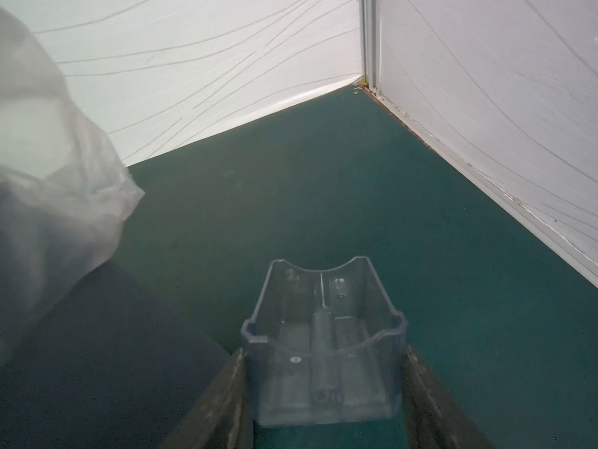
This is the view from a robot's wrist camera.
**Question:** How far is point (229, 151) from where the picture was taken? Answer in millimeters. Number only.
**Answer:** 496

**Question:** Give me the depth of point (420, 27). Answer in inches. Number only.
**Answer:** 15.2

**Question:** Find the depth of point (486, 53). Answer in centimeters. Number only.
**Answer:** 29.8

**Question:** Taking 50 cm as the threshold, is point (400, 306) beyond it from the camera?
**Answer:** nope

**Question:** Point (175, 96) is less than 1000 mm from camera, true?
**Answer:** yep

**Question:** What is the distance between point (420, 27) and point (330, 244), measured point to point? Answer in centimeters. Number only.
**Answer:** 36.1

